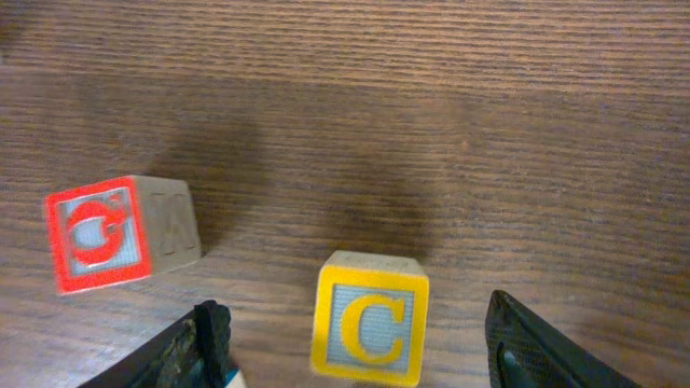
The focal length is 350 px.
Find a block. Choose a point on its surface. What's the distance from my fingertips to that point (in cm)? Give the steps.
Where the fingertips would meet: pixel (341, 318), depth ≈ 9.5 cm
Block: pixel (372, 291), depth ≈ 9.4 cm
Ahead = object depth − fingertip depth = 9.4 − 9.5 = -0.1 cm
Right of the fingertips ≈ 0.8 cm
Down from the fingertips ≈ -0.8 cm
Distance = √(ahead² + right² + down²) = √((-0.1)² + 0.8² + (-0.8)²) = 1.1 cm
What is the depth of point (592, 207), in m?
0.122
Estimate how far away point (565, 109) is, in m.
0.124
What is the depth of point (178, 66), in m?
0.138
